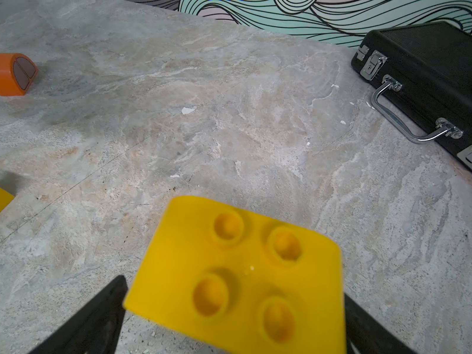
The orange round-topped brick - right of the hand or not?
no
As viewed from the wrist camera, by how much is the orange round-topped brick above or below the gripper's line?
up: 0.081 m
